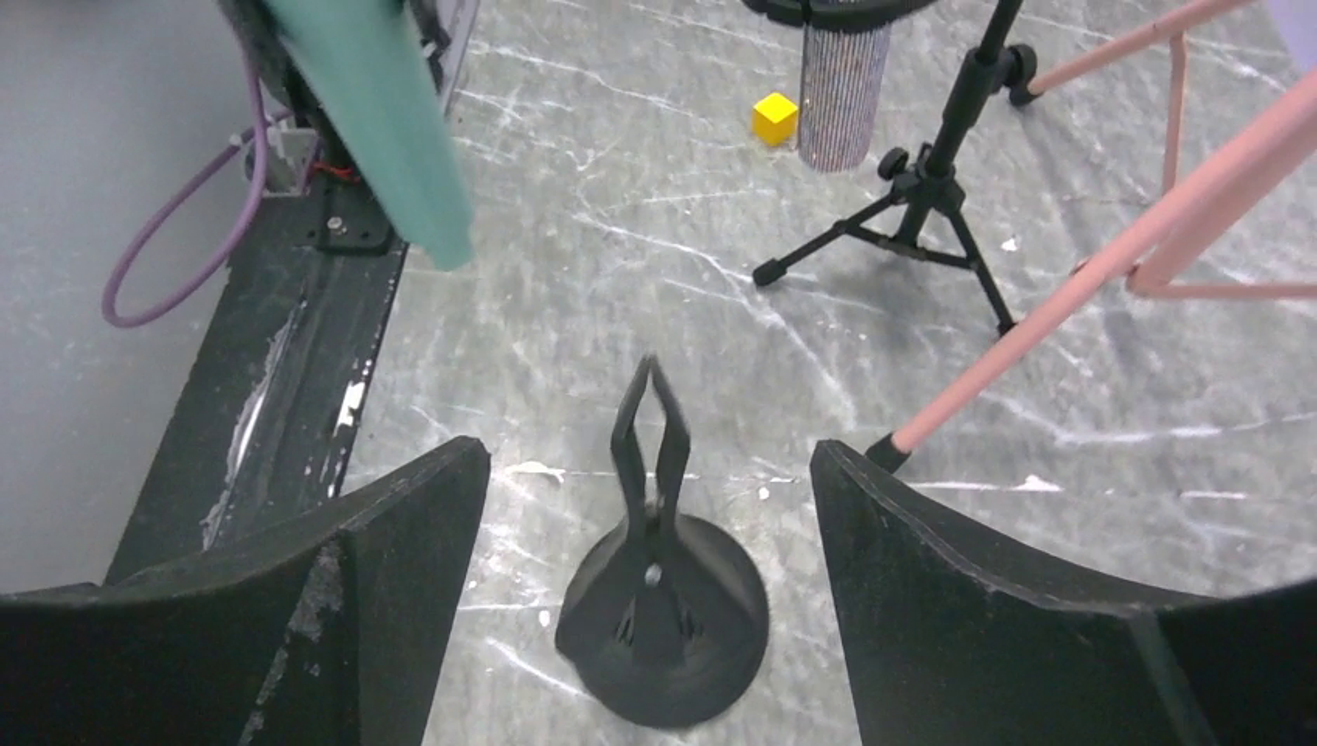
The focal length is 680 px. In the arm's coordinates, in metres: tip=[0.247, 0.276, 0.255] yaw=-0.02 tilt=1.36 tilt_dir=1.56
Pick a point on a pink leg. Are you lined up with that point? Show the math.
Pink leg: pixel (1277, 128)
Spot straight below the gripper: (649, 484)
Error right in the picture ≈ 0.238 m
Error up in the picture ≈ 0.151 m
Picture right, in the arm's axes = (cos(yaw), sin(yaw)) = (cos(-0.02), sin(-0.02)) = (1.000, -0.020)
Picture up, in the arm's axes = (-sin(yaw), cos(yaw)) = (0.020, 1.000)
Move = error right × picture right + error up × picture up = 0.238 × (1.000, -0.020) + 0.151 × (0.020, 1.000) = (0.241, 0.146) m
New position = tip + move = (0.247, 0.276) + (0.241, 0.146) = (0.488, 0.422) m
Length of the move = √(0.241² + 0.146²) = 0.282 m
Lined up (within 0.02 m)? 0.282 ≥ 0.02, so no
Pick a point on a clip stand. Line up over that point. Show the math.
Clip stand: pixel (660, 637)
Spot straight below the gripper: (649, 484)
Error right in the picture ≈ 0.003 m
Error up in the picture ≈ -0.034 m
Picture right, in the arm's axes = (cos(yaw), sin(yaw)) = (cos(-0.02), sin(-0.02)) = (1.000, -0.020)
Picture up, in the arm's axes = (-sin(yaw), cos(yaw)) = (0.020, 1.000)
Move = error right × picture right + error up × picture up = 0.003 × (1.000, -0.020) + (-0.034) × (0.020, 1.000) = (0.002, -0.034) m
New position = tip + move = (0.247, 0.276) + (0.002, -0.034) = (0.249, 0.242) m
Length of the move = √(0.002² + (-0.034)²) = 0.034 m
Already lined up (within 0.02 m)? 0.034 ≥ 0.02, so no
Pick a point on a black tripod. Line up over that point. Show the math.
Black tripod: pixel (999, 66)
Spot straight below the gripper: (649, 484)
Error right in the picture ≈ 0.161 m
Error up in the picture ≈ 0.228 m
Picture right, in the arm's axes = (cos(yaw), sin(yaw)) = (cos(-0.02), sin(-0.02)) = (1.000, -0.020)
Picture up, in the arm's axes = (-sin(yaw), cos(yaw)) = (0.020, 1.000)
Move = error right × picture right + error up × picture up = 0.161 × (1.000, -0.020) + 0.228 × (0.020, 1.000) = (0.166, 0.225) m
New position = tip + move = (0.247, 0.276) + (0.166, 0.225) = (0.413, 0.501) m
Length of the move = √(0.166² + 0.225²) = 0.280 m
Already lined up (within 0.02 m)? 0.280 ≥ 0.02, so no
